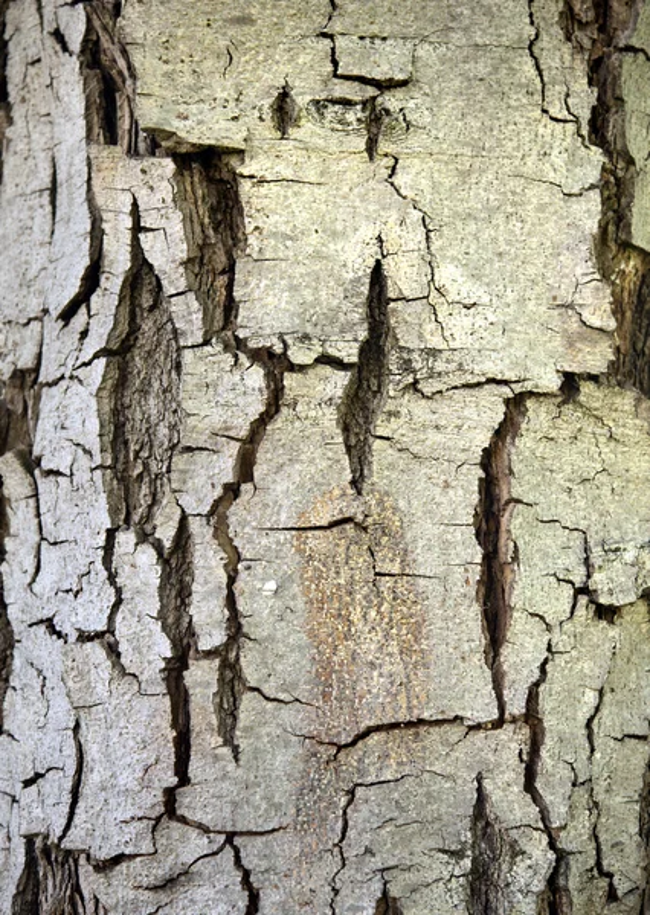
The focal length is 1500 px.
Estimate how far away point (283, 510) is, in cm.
48.8
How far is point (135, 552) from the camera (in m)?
0.496
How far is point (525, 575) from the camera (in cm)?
49.5
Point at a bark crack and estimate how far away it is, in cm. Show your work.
Position in the image: (496, 542)
Endpoints: (499, 719), (505, 401)
Size in pixels = sqrt((505 - 499)**2 + (719 - 401)**2) = 318 px
Real size ~ 10.5 cm
Depth = focal length * real size / size in pixels = 1500 * 10.5 / 318 = 49.5 cm
